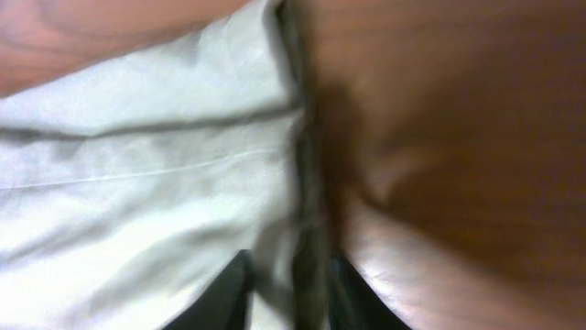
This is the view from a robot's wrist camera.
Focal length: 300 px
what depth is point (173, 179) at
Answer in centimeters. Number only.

15.0

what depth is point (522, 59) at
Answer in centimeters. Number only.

9.3

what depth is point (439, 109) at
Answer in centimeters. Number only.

10.4

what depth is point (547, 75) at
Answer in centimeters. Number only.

9.1

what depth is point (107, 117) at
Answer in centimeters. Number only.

17.2

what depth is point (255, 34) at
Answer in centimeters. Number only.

12.7

